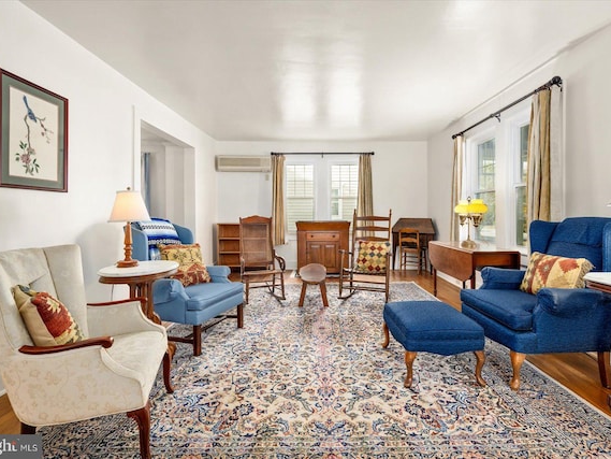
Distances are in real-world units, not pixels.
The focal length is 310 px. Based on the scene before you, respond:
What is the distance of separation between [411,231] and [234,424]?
14.9 feet

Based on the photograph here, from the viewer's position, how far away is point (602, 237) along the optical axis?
1999 millimetres

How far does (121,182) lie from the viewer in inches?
124

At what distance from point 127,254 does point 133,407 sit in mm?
1297

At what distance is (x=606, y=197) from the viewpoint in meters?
2.30

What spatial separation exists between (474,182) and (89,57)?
15.5ft

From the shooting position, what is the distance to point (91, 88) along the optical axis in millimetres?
2711

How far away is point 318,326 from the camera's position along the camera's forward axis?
118 inches

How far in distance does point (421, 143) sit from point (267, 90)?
142 inches

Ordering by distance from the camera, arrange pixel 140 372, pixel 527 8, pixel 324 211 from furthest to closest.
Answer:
pixel 324 211
pixel 527 8
pixel 140 372

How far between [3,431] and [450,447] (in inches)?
85.5

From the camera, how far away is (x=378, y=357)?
235 centimetres

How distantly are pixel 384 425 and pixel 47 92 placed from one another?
303 cm

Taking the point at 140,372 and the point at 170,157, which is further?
the point at 170,157

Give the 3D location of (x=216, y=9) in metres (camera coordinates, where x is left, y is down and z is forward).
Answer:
(0.59, -1.47, 2.10)

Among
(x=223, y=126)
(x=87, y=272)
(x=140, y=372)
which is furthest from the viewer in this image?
(x=223, y=126)

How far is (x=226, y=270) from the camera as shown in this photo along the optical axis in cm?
303

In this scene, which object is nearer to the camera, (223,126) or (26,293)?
(26,293)

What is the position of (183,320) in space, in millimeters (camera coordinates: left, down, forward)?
(923, 690, 2388)

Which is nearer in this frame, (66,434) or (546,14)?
(66,434)

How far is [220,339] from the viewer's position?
2.73 meters

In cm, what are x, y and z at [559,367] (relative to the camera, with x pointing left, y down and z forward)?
(-180, 97, 218)

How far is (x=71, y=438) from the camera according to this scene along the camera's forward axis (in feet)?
5.03
